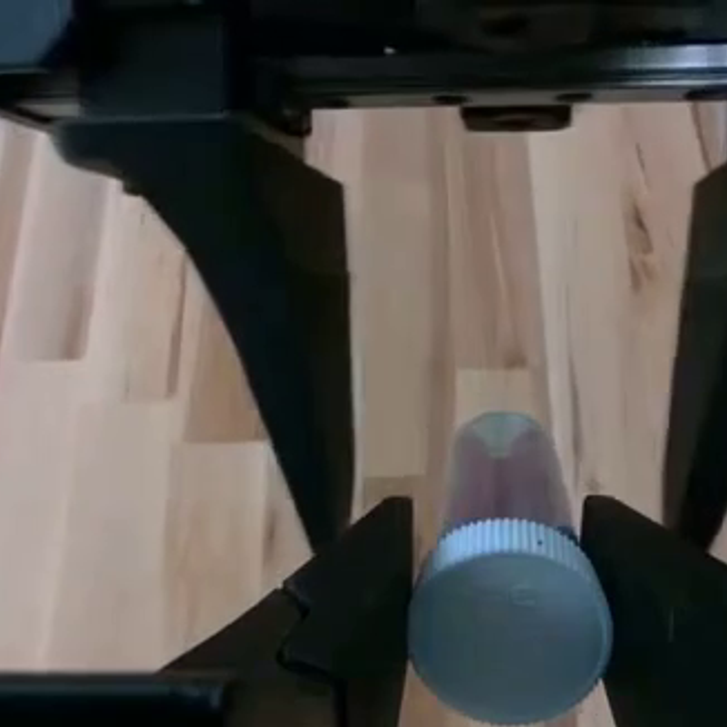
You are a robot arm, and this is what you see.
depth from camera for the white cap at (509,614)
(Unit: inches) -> 3.5in
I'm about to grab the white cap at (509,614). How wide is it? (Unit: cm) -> 2.4cm
